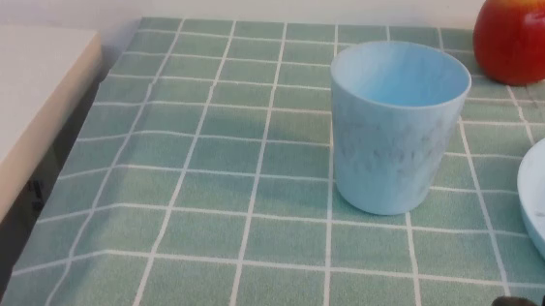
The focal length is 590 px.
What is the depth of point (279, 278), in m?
0.324
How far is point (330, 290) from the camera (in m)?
0.319
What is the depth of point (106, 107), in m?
0.450
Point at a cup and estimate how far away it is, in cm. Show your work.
Position in the image: (399, 92)
Edge pixels: (401, 42), (401, 212)
Size in pixels = 212 - 42 = 170 px
Actual size ≈ 10.5 cm
Distance from the camera = focal length * actual size / size in pixels = 590 * 10.5 / 170 = 36.4 cm
